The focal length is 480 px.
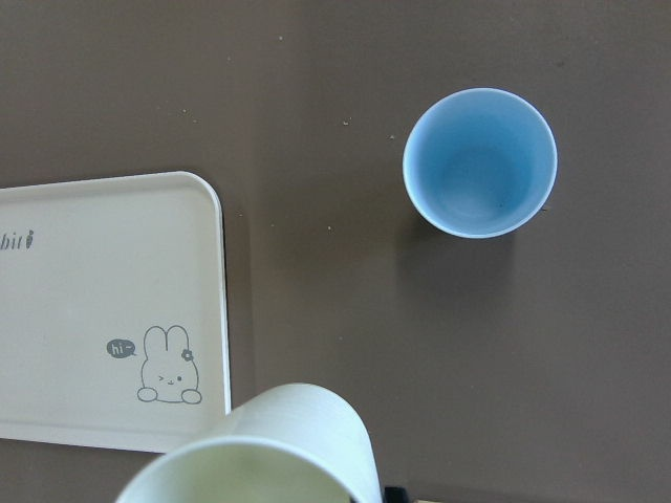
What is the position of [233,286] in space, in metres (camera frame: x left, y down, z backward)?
(0.081, 0.029, -0.379)

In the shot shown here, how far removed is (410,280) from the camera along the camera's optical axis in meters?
0.34

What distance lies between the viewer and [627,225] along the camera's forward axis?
305 mm

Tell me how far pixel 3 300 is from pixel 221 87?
0.922 feet

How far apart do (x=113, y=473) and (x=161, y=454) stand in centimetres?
5.3

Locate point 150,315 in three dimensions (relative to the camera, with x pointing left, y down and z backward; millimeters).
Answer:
(153, 54, -398)

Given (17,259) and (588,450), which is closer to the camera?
(588,450)

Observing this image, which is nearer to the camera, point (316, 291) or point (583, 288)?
point (583, 288)

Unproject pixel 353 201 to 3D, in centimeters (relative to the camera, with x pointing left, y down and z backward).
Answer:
(-1.2, -3.5, -35.2)

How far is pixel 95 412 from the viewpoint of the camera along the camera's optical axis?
41.4cm

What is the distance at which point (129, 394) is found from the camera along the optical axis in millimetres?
404

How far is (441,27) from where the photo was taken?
33.4 centimetres

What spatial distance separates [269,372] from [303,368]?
0.03m

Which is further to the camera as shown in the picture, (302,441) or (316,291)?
(316,291)

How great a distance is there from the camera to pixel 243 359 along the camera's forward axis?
1.238 feet

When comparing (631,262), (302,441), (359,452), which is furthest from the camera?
(631,262)

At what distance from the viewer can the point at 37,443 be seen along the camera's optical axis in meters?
0.43

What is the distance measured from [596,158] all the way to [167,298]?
1.080ft

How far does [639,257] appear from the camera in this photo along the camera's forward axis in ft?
1.00

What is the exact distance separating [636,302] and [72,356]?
0.44 m

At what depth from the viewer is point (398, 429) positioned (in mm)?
346

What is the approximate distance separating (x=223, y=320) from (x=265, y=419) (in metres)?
0.21

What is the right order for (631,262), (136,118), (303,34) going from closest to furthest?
(631,262) < (303,34) < (136,118)
